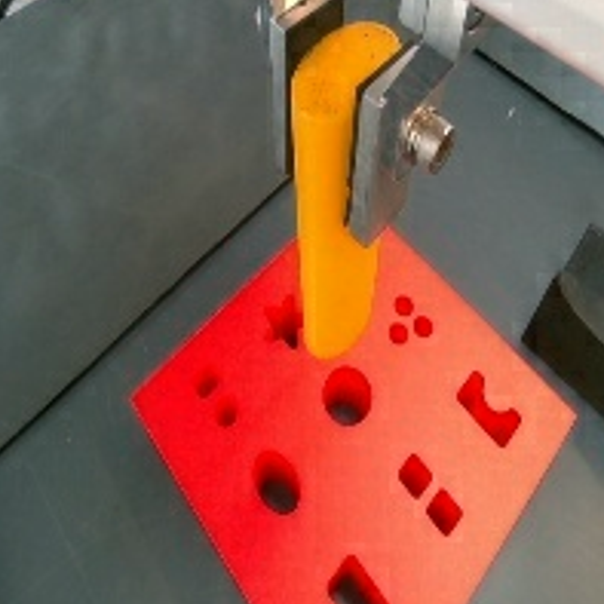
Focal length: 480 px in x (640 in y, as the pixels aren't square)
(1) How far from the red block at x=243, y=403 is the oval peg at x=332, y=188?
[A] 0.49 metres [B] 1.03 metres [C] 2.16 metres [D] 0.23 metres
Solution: D
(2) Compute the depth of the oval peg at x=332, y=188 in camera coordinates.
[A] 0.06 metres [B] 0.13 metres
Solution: B
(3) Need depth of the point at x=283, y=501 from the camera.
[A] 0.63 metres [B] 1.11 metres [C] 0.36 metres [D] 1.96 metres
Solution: C
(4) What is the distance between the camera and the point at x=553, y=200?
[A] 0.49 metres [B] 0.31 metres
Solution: A
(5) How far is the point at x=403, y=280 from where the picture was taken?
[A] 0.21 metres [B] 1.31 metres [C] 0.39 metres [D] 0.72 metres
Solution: C
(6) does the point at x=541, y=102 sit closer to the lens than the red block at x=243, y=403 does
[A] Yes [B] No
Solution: B
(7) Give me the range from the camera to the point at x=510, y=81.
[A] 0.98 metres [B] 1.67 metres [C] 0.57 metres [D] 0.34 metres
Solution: C
